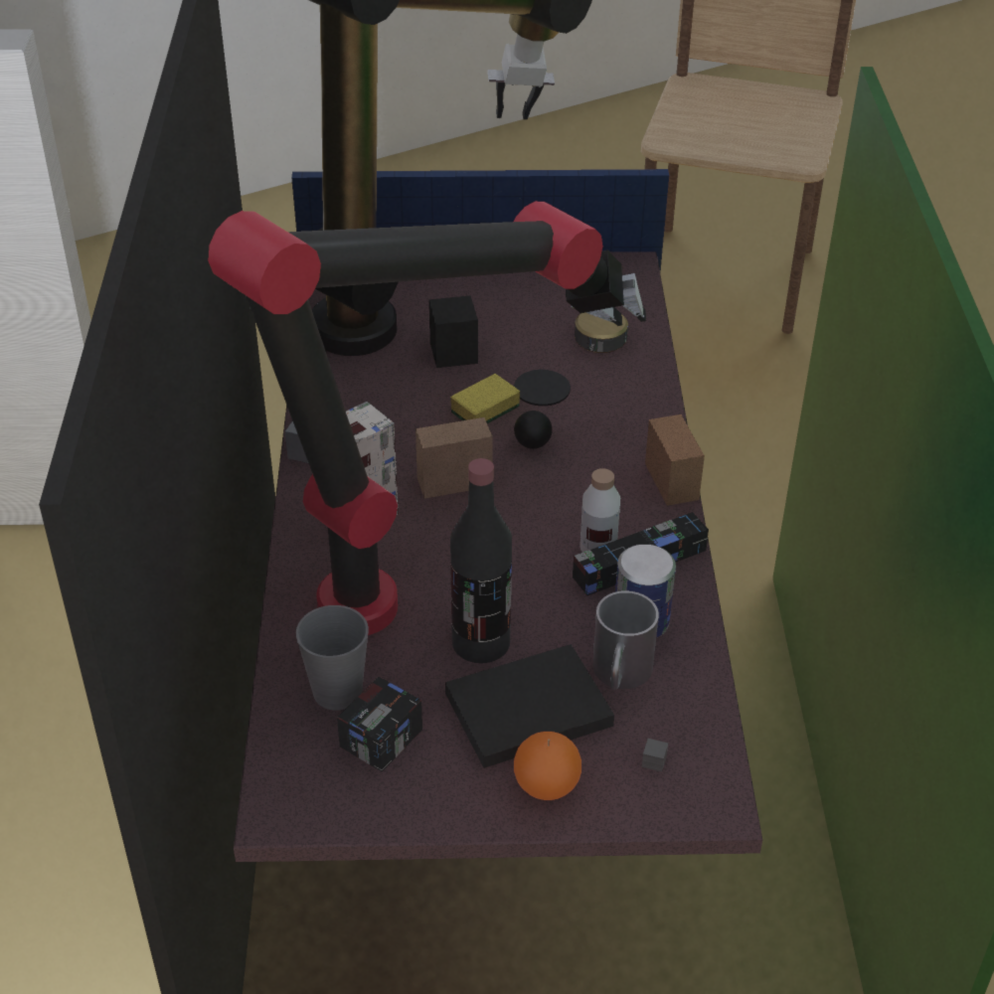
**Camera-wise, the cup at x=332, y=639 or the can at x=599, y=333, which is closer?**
the cup

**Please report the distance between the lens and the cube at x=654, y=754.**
~1.90 meters

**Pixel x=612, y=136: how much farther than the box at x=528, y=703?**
~2.76 meters

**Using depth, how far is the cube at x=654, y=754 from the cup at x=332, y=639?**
~0.43 meters

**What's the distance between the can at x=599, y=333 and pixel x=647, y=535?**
~0.48 meters

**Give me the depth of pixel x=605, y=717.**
~1.95 meters

